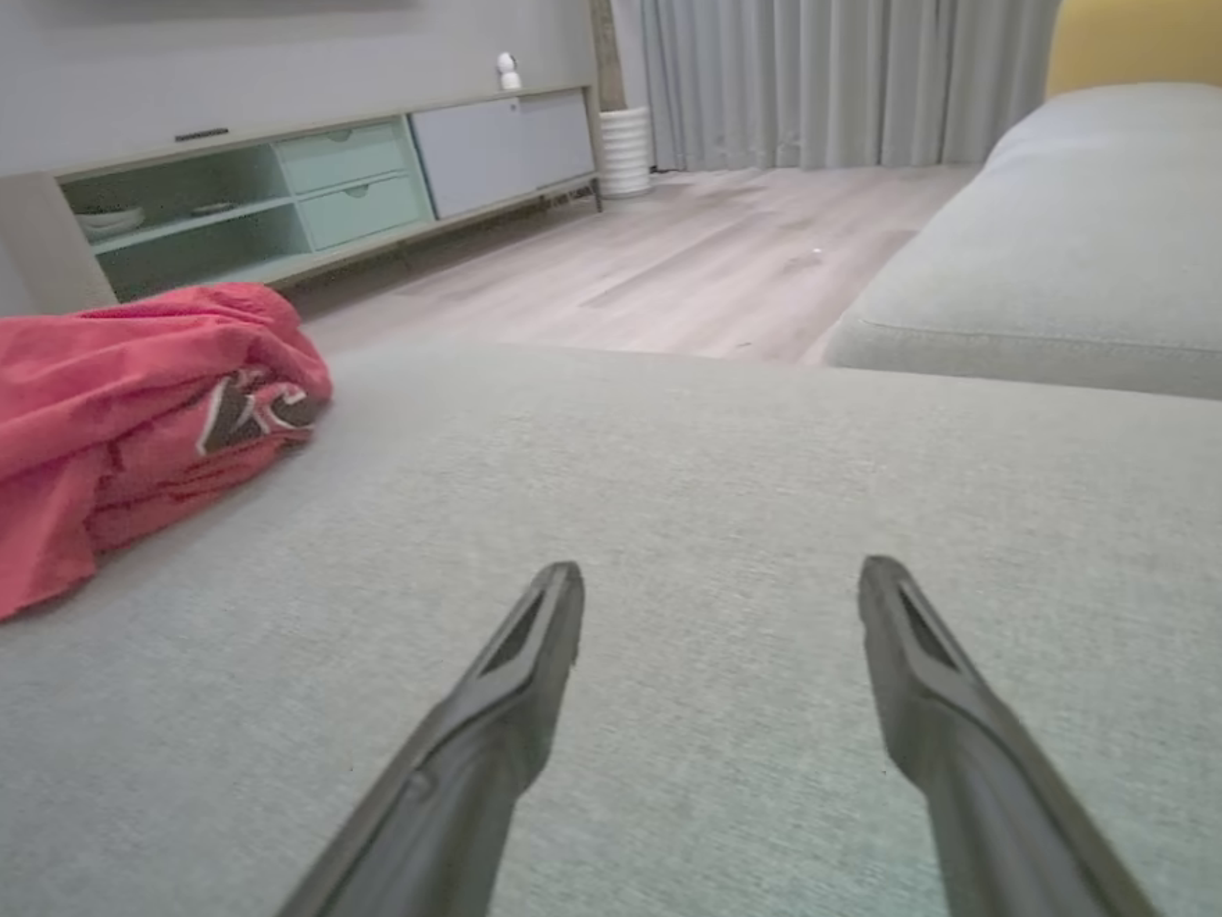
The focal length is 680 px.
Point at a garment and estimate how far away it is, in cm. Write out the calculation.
Location: (82, 436)
Edges: (18, 317), (150, 534)
Span in pixels = sqrt((150 - 18)**2 + (534 - 317)**2) = 254 px
Actual span ~ 11.0 cm
Depth = focal length * actual span / span in pixels = 680 * 11.0 / 254 = 29.4 cm
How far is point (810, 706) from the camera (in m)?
0.189
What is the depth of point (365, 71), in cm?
237.0
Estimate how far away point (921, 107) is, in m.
3.269
